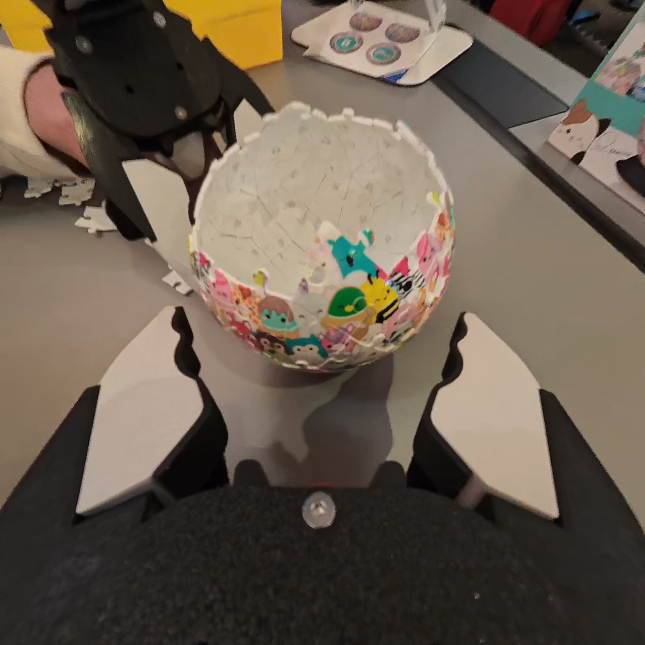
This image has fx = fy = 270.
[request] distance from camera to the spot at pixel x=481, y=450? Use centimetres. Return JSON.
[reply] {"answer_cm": 6.3}
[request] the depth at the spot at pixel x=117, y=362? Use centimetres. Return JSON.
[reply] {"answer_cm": 8.6}
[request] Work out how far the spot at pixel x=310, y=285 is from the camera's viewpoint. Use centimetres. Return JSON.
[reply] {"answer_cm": 9.0}
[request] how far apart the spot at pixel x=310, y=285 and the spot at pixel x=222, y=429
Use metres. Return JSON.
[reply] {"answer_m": 0.051}
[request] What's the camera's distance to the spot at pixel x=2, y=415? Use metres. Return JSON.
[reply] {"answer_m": 0.180}
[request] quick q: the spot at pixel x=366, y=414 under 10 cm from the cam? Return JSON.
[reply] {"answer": false}
